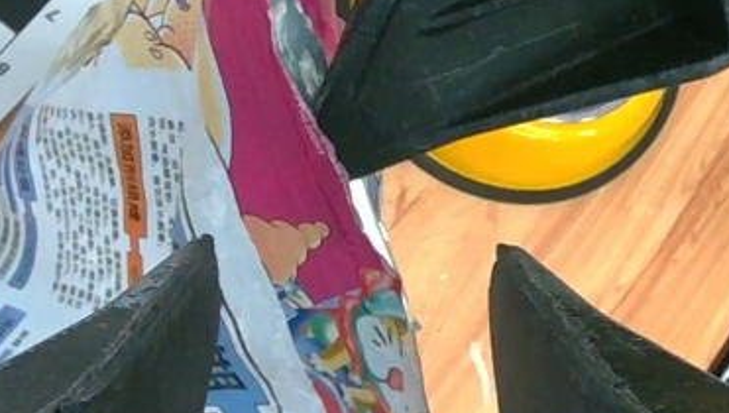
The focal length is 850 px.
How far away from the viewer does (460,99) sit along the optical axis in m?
0.158

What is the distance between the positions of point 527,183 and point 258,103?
328mm

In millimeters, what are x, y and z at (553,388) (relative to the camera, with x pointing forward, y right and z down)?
(101, 22, 21)

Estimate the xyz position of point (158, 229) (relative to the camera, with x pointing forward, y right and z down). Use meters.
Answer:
(0.256, -0.062, 0.007)

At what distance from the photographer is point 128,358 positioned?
0.304 ft

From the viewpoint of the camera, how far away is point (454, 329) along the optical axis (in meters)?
0.465

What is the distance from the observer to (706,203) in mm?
516

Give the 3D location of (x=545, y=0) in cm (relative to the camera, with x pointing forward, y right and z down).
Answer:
(14.9, 3.2, -3.6)

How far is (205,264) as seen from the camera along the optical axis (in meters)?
0.129

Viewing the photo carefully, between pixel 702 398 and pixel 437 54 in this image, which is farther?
pixel 437 54

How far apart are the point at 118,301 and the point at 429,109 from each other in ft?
0.234

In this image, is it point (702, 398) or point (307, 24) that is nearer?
point (702, 398)

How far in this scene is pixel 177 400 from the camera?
0.112 m

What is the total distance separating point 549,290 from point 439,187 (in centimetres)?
35.1

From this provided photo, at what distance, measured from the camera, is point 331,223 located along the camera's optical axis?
0.166 m

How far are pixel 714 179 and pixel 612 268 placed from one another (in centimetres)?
9.1

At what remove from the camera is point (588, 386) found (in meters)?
0.088

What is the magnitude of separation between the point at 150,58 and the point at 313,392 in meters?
0.108

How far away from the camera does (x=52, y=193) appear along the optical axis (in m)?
0.292

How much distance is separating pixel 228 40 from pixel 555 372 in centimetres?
9.6
